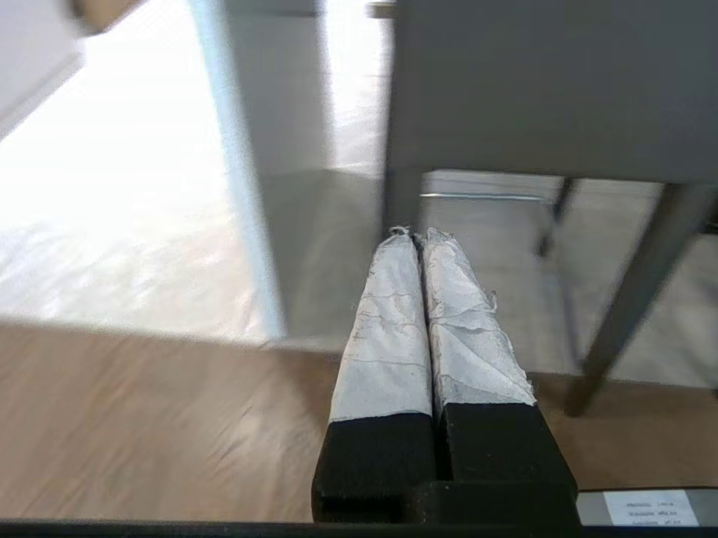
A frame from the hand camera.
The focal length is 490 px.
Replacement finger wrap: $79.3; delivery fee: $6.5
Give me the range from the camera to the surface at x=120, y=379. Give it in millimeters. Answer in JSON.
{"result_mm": 928}
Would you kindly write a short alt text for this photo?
A gripper with two pale-wrapped fingers points toward a dark piece of furniture with legs, above a brown floor.
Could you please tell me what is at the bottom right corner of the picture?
It is a grey surface with a white label that has small printed text on it.
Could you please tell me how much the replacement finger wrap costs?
The replacement finger wrap costs $79.3.
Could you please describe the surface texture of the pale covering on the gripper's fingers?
Wrinkled, with frayed edges
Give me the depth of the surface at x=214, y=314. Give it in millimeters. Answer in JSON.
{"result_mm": 1034}
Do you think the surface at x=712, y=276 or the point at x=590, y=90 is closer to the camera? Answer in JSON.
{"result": "point at x=590, y=90"}
